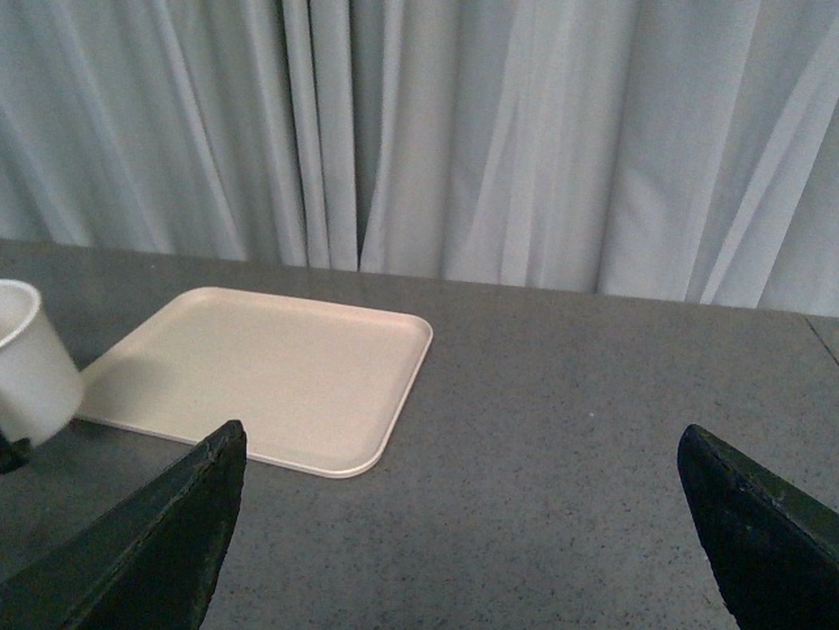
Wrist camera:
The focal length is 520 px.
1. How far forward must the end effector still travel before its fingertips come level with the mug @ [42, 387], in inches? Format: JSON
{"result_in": 7.4}
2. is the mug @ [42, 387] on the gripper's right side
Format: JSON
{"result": false}
